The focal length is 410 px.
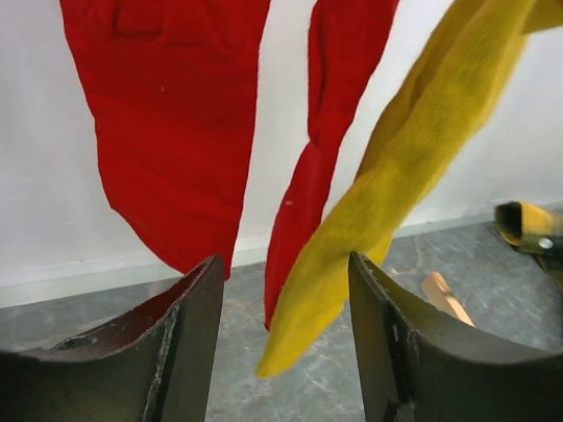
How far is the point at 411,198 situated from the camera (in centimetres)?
13.3

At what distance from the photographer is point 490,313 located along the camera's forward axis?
427mm

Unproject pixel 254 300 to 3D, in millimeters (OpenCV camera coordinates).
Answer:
(-24, 82, 373)

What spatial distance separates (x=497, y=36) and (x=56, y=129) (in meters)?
0.26

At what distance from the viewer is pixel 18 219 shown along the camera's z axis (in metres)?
0.31

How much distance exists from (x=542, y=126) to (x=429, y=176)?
1.495 ft

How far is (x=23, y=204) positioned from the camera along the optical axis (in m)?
0.30

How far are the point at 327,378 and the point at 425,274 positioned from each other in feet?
0.59

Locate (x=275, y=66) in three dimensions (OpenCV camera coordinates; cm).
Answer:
(-0.4, -10.6, 29.8)

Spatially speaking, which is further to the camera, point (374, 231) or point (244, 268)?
point (244, 268)

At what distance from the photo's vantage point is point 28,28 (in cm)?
22.6

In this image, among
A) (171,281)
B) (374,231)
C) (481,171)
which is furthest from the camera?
(481,171)

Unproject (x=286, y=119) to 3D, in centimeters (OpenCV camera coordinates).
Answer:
(0.4, -7.5, 33.5)

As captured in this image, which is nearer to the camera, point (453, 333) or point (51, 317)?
point (453, 333)

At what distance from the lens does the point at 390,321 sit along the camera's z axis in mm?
89

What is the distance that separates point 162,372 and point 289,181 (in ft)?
1.03

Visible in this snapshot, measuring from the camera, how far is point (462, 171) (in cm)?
48.5

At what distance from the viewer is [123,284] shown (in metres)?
0.35

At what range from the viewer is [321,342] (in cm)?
35.7

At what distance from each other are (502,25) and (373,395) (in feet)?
0.33

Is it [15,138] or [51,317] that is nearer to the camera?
[15,138]

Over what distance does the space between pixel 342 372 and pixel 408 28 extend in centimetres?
28.5

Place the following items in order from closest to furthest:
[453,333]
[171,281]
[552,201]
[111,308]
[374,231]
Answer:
[453,333] → [374,231] → [111,308] → [171,281] → [552,201]
